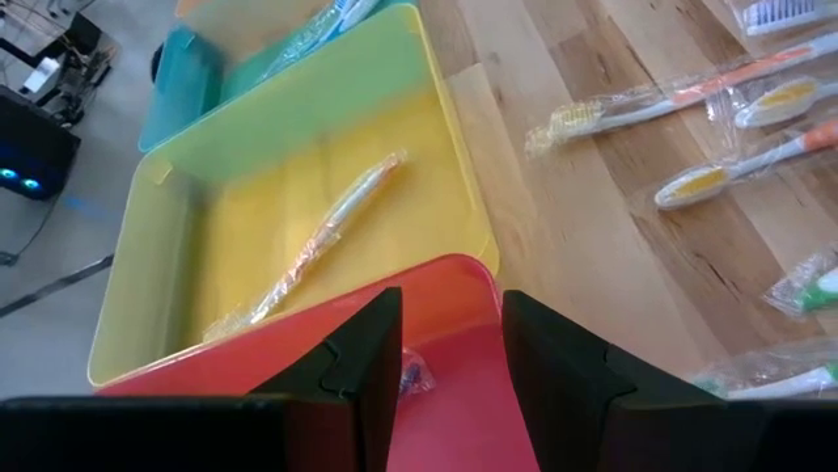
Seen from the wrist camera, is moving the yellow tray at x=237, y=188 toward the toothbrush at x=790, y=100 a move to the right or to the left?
Right.
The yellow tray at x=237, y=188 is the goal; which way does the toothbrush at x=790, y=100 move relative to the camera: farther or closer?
Farther.
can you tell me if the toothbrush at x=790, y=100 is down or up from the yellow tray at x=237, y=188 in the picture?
Up.
